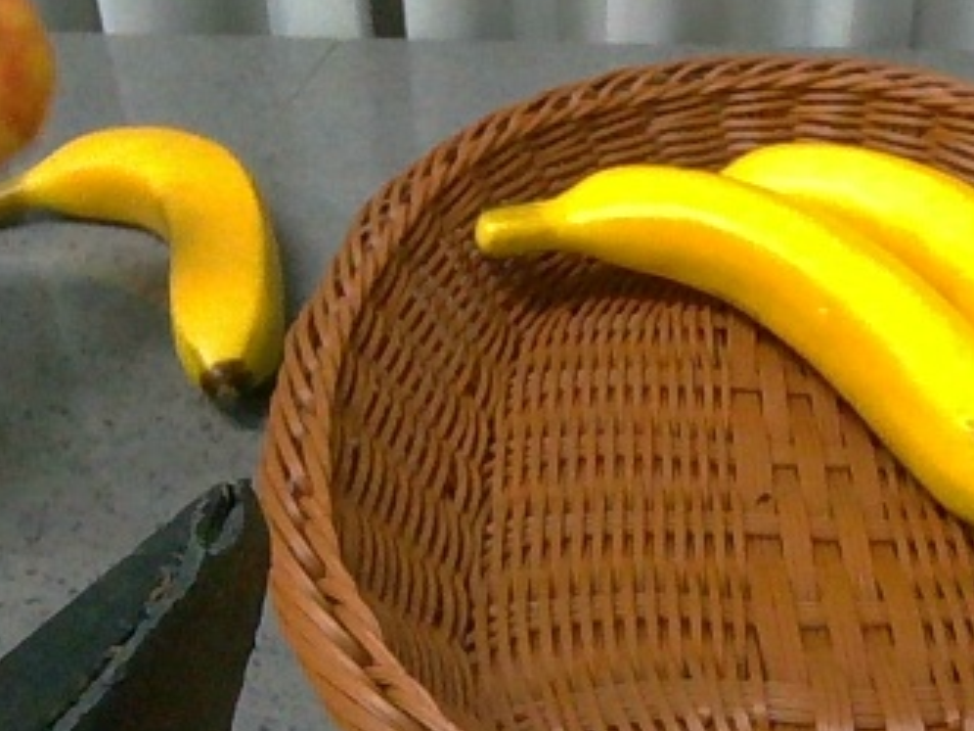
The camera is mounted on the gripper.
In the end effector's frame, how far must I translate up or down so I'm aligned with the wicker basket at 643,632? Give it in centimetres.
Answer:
It's 14.4 centimetres down in the gripper's frame.
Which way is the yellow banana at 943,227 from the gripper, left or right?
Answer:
Going by the photo, right.
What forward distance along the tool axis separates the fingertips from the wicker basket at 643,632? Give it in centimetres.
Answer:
11.3 centimetres forward.
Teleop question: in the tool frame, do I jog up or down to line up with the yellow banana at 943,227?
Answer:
The gripper should go down.
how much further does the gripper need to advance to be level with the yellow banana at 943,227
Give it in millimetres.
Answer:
Around 242 millimetres forward.
